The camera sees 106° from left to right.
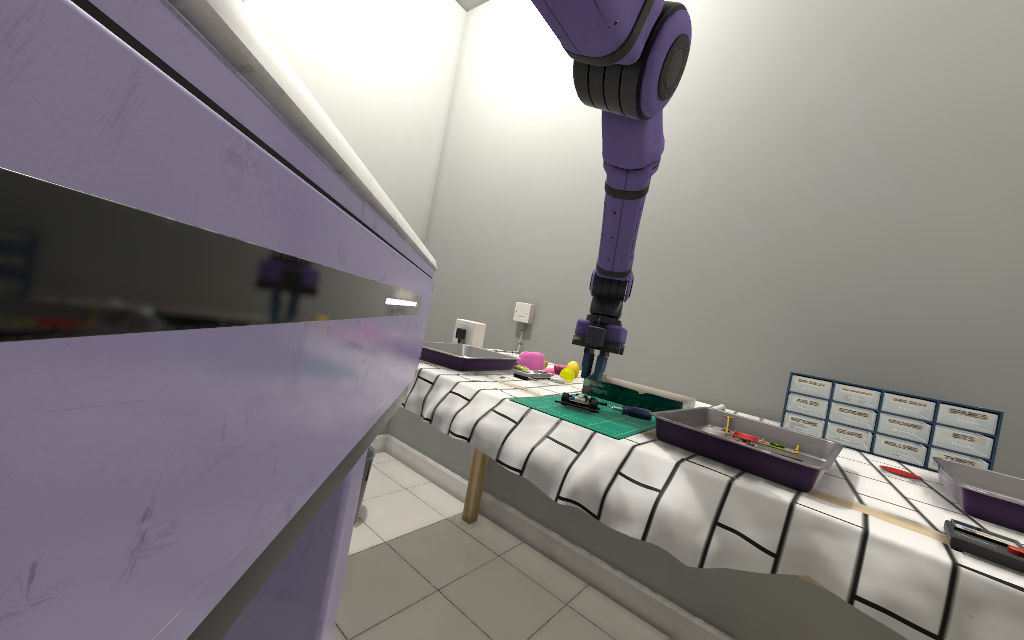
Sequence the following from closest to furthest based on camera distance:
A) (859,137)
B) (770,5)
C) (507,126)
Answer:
(859,137) → (770,5) → (507,126)

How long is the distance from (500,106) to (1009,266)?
1896 mm

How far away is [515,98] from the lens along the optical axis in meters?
1.923

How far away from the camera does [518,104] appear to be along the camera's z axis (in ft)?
6.252

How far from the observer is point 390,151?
2.011 m

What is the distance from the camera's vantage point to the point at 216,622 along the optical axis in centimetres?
10.0

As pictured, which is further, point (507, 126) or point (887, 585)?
point (507, 126)

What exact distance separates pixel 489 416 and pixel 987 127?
1.367 meters

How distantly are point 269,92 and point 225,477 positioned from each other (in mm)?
76

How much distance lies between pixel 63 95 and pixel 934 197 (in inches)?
58.21

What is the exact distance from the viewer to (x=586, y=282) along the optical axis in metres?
1.560

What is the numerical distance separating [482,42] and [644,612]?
270.4cm

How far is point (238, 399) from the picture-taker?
0.257 ft

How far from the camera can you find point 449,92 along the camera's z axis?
2236 millimetres

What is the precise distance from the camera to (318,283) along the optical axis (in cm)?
10.5

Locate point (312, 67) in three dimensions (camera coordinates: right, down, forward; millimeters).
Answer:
(-866, -1097, 1677)

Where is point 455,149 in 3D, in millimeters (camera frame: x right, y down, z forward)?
(-318, -958, 2170)

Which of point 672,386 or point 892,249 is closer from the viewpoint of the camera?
point 892,249

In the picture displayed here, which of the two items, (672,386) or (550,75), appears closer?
(672,386)

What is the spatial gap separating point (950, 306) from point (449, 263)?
183.8 cm

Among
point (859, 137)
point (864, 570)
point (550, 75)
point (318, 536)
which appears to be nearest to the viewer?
point (318, 536)

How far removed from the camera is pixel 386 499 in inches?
67.95

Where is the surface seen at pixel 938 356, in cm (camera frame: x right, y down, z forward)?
(103.7, 8.9, 93.8)
